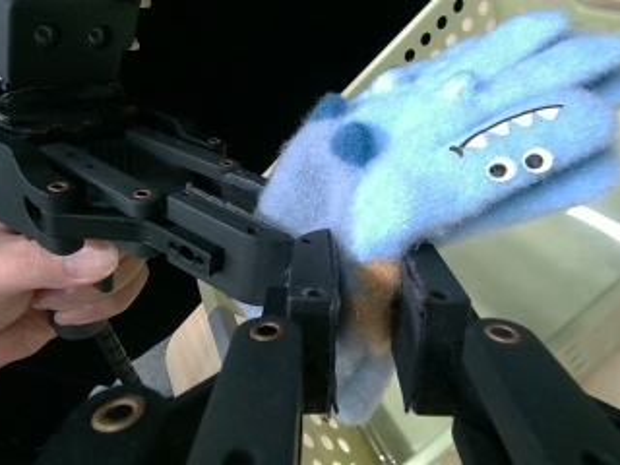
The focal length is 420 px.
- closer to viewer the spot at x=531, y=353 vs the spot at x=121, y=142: The spot at x=531, y=353.
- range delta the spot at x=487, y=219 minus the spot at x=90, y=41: -0.08 m.
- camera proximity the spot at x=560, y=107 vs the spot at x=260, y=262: The spot at x=560, y=107.
